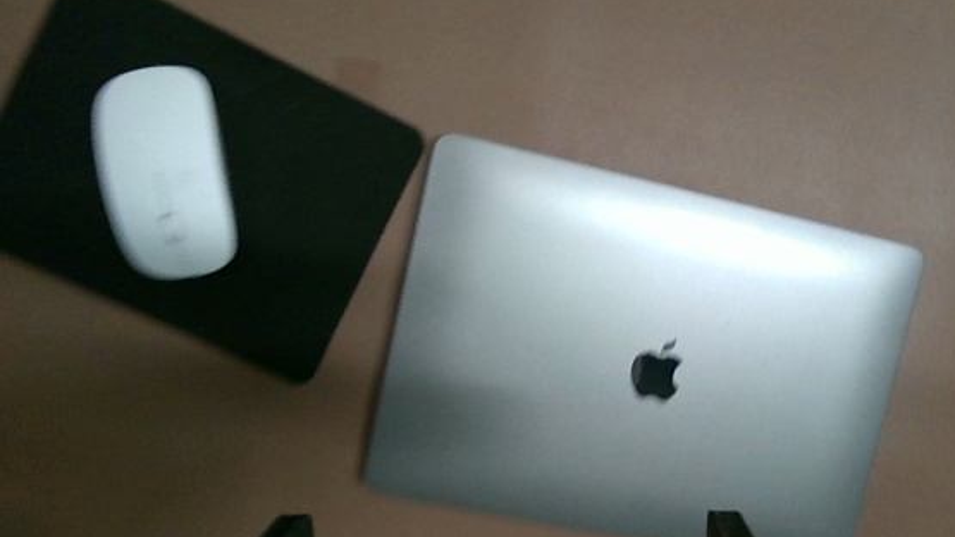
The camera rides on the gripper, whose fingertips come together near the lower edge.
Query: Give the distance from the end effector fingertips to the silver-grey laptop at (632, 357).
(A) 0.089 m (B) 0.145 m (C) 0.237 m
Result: (C) 0.237 m
